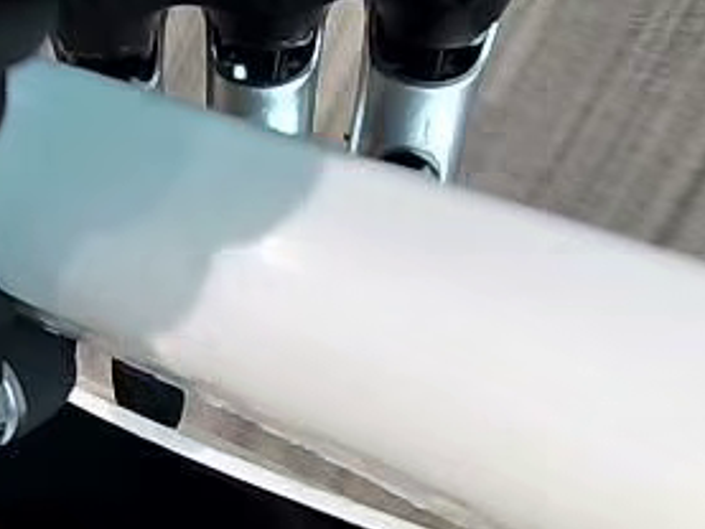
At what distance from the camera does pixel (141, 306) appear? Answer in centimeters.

9.2 cm.

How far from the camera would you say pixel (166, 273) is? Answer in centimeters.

8.9 cm.

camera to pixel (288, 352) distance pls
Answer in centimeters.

9.1 cm.

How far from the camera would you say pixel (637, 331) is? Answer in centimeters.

9.1 cm.

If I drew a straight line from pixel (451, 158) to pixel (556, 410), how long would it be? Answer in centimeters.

6.2 cm.

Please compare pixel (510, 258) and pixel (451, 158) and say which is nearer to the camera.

Pixel (510, 258).

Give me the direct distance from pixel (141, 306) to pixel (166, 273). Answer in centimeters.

0.6 cm.

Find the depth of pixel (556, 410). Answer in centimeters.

9.1 cm.

